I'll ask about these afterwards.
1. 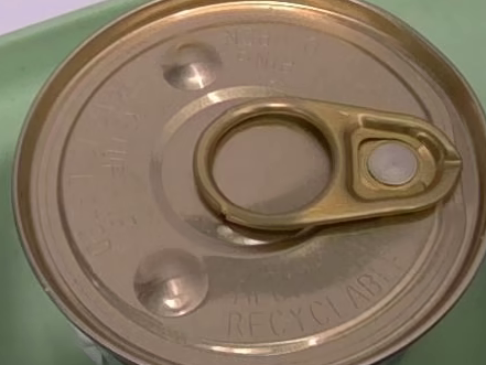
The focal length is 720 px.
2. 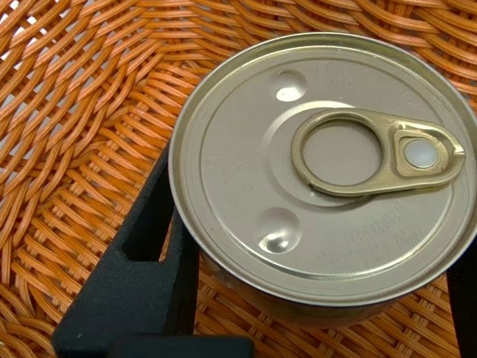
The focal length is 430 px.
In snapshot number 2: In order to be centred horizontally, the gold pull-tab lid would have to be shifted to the left.
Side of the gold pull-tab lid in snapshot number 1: right.
